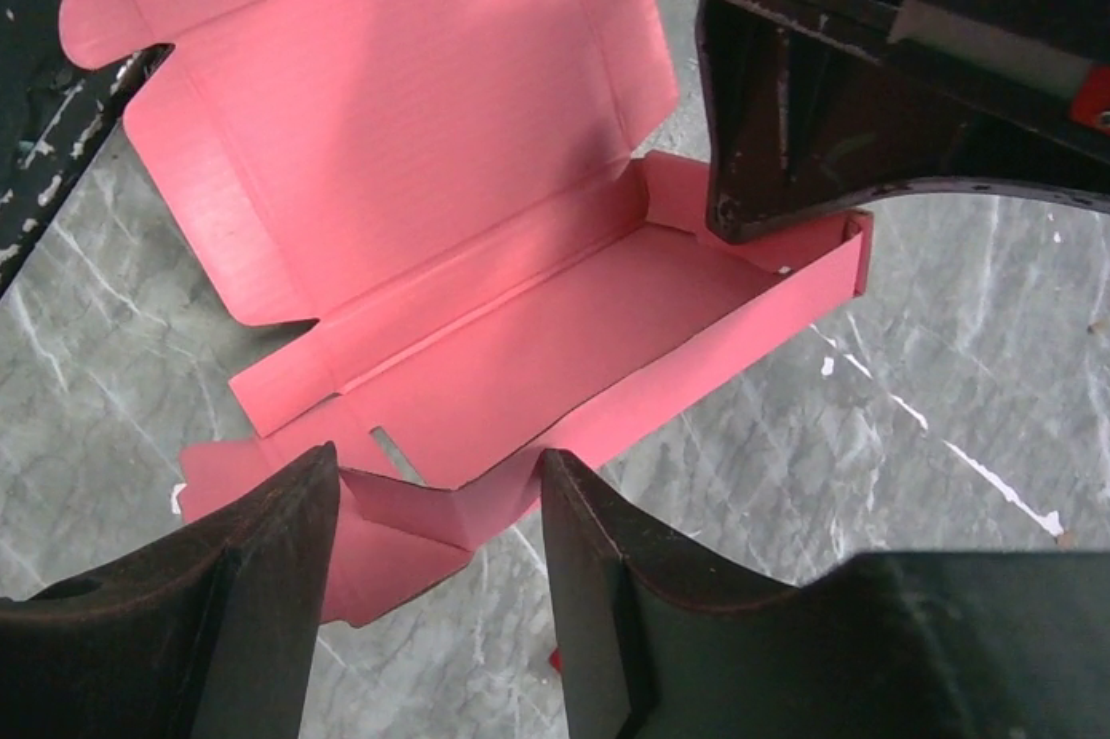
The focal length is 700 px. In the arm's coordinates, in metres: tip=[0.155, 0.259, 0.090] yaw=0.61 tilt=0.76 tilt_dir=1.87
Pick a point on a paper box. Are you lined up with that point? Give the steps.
Paper box: at (385, 142)
Where the gripper would land if lowered straight down: (408, 432)
Gap right in the image ≈ 0.001 m
Gap up in the image ≈ 0.078 m
Image right, in the arm's axes = (cos(yaw), sin(yaw)) = (cos(0.61), sin(0.61)) = (0.820, 0.573)
Image up, in the arm's axes = (-sin(yaw), cos(yaw)) = (-0.573, 0.820)
Move = gap right · image right + gap up · image up = 0.001 · (0.820, 0.573) + 0.078 · (-0.573, 0.820) = (-0.044, 0.065) m
Target = tip + move = (0.155, 0.259) + (-0.044, 0.065) = (0.111, 0.324) m
Distance to move = √((-0.044)² + 0.065²) = 0.078 m
Lined up (within 0.02 m)? 0.078 ≥ 0.02, so no
